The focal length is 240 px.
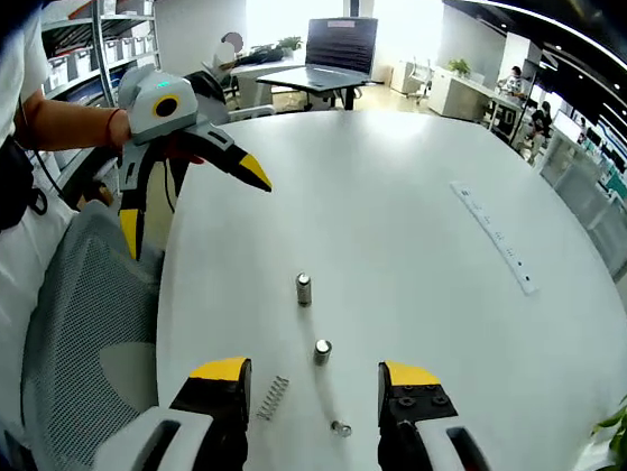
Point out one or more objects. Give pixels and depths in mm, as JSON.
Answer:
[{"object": "loose spring", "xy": [271, 397], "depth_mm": 206}]

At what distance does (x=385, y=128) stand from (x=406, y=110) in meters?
2.975

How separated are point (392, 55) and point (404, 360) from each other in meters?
4.850

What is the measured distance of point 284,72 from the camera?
78.8 cm

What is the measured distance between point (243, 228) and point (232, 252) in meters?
0.050

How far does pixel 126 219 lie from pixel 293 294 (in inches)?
8.43

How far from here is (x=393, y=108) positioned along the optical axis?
2.934 metres

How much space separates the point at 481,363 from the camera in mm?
219

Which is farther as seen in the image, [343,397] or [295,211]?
[295,211]

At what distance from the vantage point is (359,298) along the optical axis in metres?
0.289

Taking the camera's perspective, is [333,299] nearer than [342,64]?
Yes

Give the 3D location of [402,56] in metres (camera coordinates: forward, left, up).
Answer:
(3.244, -1.632, 3.317)

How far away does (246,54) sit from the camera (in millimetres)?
1980

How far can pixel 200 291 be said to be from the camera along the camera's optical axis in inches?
11.37

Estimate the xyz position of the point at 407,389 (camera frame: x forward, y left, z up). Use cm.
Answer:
(7.3, -3.7, -5.9)

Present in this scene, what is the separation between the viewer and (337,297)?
0.952ft

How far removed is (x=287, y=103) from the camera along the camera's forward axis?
2.820 metres

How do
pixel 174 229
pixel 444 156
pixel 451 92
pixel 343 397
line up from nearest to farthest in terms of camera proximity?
pixel 343 397
pixel 174 229
pixel 444 156
pixel 451 92
